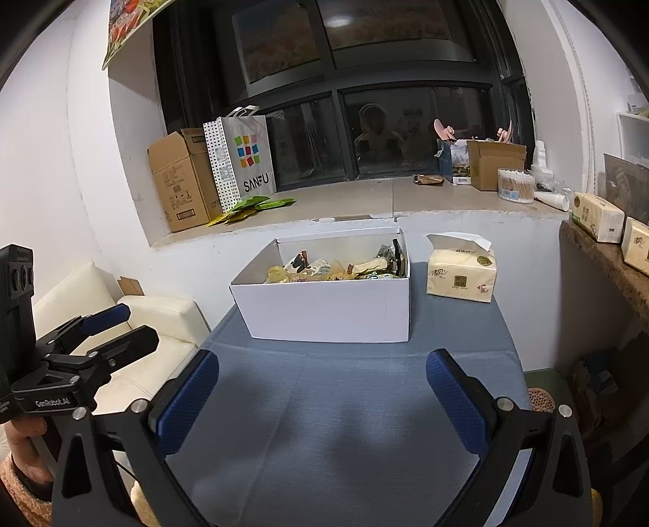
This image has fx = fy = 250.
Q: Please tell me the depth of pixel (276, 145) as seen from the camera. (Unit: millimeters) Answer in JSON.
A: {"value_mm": 1068}
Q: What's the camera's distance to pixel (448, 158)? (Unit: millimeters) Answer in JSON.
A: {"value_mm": 699}
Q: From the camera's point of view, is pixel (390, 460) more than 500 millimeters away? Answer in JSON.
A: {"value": false}
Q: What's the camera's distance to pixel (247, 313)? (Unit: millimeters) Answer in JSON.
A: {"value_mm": 422}
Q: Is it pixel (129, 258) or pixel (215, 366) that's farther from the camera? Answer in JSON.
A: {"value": "pixel (129, 258)"}
